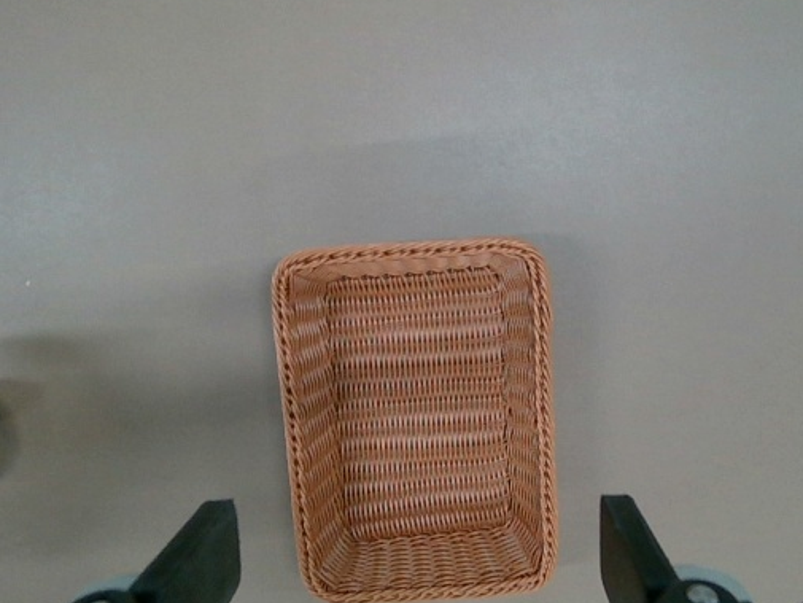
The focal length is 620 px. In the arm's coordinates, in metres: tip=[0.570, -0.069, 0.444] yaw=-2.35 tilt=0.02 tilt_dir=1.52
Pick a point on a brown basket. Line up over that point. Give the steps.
Brown basket: at (412, 346)
Spot straight below the gripper: (450, 288)
Error right in the picture ≈ -0.038 m
Error up in the picture ≈ -0.057 m
Picture right, in the arm's axes = (cos(yaw), sin(yaw)) = (cos(-2.35), sin(-2.35)) = (-0.703, -0.711)
Picture up, in the arm's axes = (-sin(yaw), cos(yaw)) = (0.711, -0.703)
Move = error right × picture right + error up × picture up = -0.038 × (-0.703, -0.711) + (-0.057) × (0.711, -0.703) = (-0.014, 0.067) m
Goal = tip + move = (0.570, -0.069) + (-0.014, 0.067) = (0.556, -0.002) m
Length of the move = √((-0.014)² + 0.067²) = 0.068 m
Lined up before the move (within 0.02 m)? 0.068 ≥ 0.02, so no
